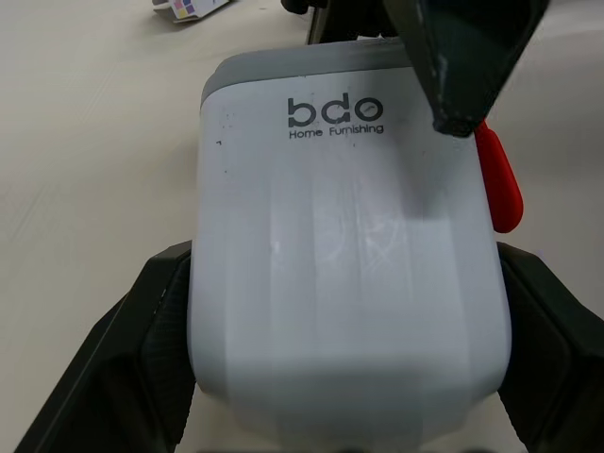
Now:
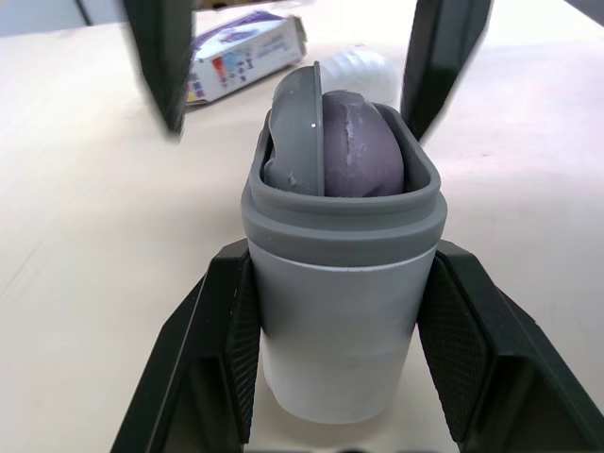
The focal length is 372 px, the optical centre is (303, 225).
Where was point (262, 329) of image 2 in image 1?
on the gripper
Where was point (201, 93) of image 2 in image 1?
[191, 9]
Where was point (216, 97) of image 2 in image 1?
[206, 12]
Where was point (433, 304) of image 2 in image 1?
on the gripper
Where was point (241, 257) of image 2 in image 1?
on the gripper
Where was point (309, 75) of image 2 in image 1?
out of view
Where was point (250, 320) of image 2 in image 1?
on the gripper
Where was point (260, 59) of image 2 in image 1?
out of view
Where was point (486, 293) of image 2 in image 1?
on the gripper
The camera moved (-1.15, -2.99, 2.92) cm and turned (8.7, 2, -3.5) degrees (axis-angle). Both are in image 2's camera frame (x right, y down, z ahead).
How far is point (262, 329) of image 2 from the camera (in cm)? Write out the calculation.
In image 1: it moves with the camera, so can't triangulate
Depth by eye ≈ 9.0 cm
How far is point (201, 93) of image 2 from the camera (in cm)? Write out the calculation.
In image 1: (191, 9)
Lens distortion: small
With the camera's turn undone = (191, 9) rotated by (-8.7, -2, 3.5) degrees = (196, 71)
Parallax in y = 71 - 93 = -22 px
Pixels from centre = 71 - 225 = -154 px
Depth = (focal length × move down - pixels from centre × move ahead) / parallax = (372 × (-2.99) - (-154) × 2.92) / (-22) = (-1112.28 - (-449.68)) / (-22) = -662.6 / (-22) = 30.1 cm
